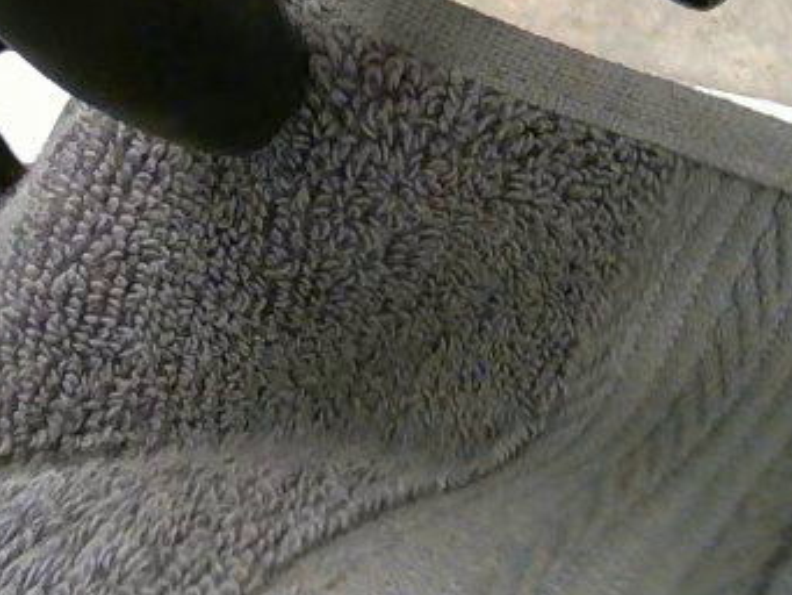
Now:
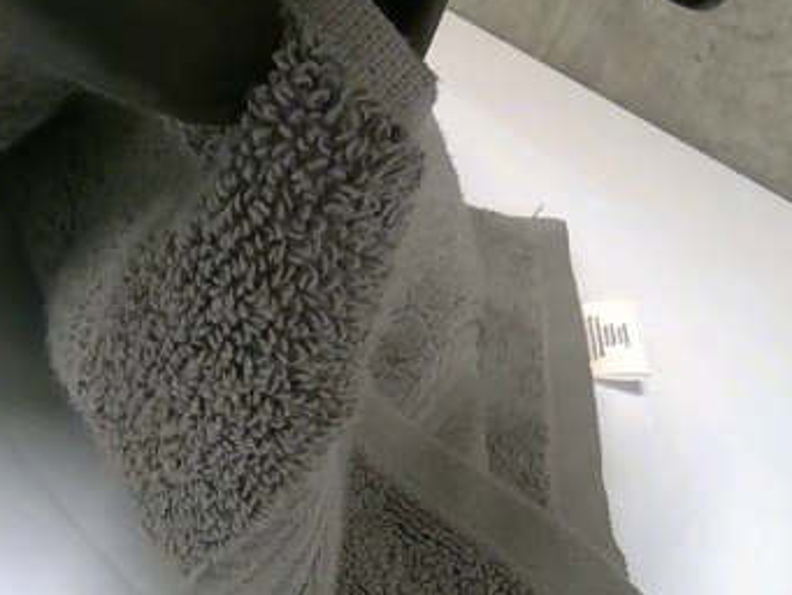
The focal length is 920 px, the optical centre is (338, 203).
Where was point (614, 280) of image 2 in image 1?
out of view
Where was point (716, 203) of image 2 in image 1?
out of view
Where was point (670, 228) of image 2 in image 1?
out of view
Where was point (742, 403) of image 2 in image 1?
out of view
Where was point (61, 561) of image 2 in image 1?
out of view
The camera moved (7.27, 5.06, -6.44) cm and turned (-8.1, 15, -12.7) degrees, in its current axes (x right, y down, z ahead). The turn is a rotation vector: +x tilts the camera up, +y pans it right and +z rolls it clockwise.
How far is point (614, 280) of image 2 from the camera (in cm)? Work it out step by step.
Same point in image 1: out of view, so can't triangulate
Estimated depth ≈ 41.9 cm
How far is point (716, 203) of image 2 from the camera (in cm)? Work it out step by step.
Same point in image 1: out of view, so can't triangulate
Estimated depth ≈ 56.0 cm
